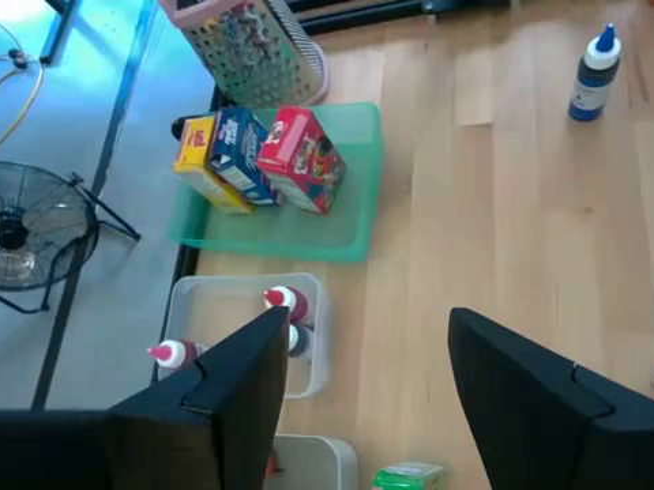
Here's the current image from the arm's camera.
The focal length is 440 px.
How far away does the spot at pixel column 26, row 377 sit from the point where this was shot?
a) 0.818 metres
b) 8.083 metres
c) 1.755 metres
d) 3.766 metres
c
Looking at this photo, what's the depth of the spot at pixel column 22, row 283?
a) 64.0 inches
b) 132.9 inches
a
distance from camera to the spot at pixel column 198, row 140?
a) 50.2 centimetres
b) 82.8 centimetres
a
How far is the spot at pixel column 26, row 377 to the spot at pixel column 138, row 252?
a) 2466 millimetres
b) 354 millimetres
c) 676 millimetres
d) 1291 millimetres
c
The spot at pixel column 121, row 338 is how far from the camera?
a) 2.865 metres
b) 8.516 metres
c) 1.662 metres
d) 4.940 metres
c
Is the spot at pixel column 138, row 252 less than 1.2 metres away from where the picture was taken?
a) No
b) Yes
a
